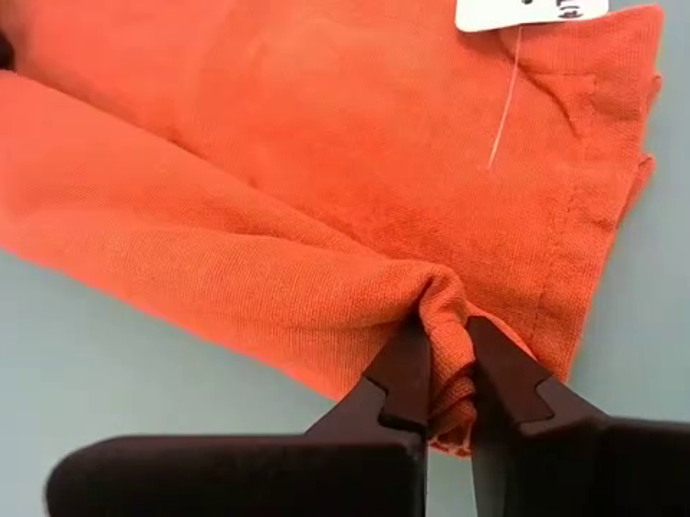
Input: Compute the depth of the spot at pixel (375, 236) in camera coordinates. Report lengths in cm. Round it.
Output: 13 cm
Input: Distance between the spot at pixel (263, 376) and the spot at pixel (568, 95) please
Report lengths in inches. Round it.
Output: 5 in
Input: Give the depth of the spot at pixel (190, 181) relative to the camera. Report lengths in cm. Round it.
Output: 14 cm
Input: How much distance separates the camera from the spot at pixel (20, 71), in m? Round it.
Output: 0.17 m
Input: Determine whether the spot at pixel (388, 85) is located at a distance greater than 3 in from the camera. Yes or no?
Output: Yes
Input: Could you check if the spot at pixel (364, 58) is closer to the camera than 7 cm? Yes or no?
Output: No
